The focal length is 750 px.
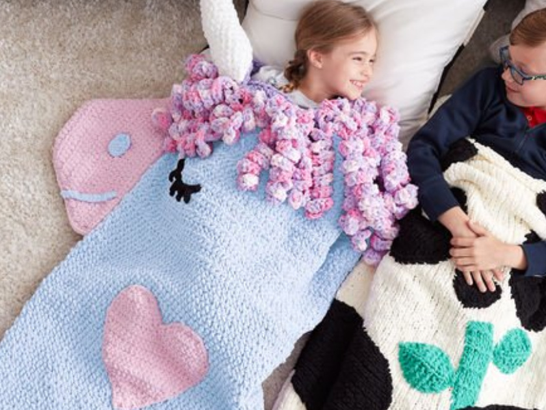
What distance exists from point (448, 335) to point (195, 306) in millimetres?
393

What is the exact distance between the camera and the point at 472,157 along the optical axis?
127cm

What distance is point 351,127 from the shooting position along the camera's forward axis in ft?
4.08

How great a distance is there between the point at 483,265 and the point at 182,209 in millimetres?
483

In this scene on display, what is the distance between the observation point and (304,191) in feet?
4.00

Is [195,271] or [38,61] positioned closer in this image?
[195,271]

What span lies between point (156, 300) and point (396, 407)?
15.9 inches

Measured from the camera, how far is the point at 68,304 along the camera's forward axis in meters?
1.21

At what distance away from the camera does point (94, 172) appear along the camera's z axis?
1.36 meters

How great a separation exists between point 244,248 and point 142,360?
0.24 m

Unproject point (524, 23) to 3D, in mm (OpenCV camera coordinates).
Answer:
(421, -305, 1267)

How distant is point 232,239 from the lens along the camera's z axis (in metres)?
1.18

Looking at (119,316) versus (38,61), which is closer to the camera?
(119,316)

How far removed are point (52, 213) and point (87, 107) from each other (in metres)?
0.22

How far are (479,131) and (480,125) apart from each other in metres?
0.01

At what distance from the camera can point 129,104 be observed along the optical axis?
1.44 m

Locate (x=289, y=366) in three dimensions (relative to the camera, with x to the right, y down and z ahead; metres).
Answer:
(0.03, 0.27, 1.26)

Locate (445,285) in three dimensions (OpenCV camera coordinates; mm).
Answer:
(271, 126, 1181)

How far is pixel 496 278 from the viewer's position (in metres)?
1.19

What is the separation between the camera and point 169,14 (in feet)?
5.20

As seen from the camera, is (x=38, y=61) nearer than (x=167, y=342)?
No
